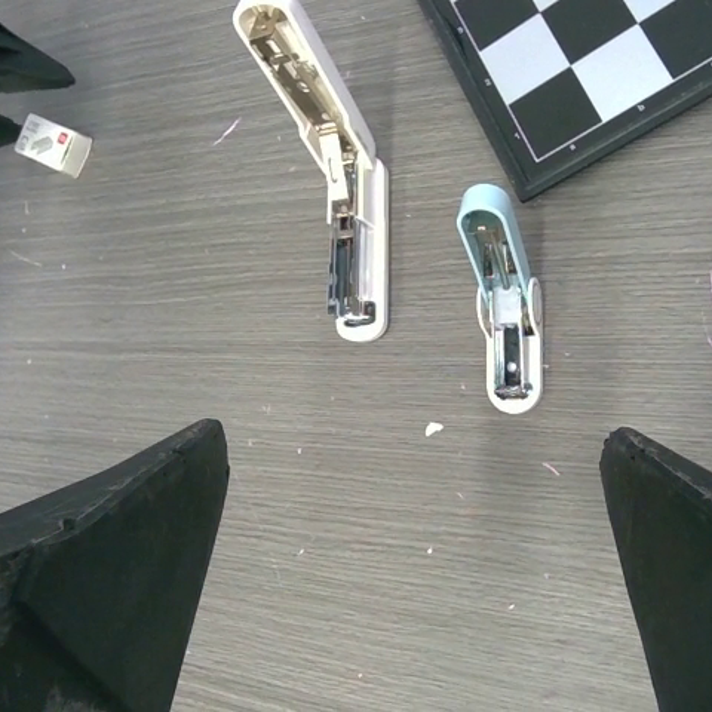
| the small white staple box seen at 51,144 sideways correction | left 10.4in |
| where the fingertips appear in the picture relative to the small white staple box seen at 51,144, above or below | below |
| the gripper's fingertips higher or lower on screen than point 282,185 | lower |
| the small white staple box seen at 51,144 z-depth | 17.9in |
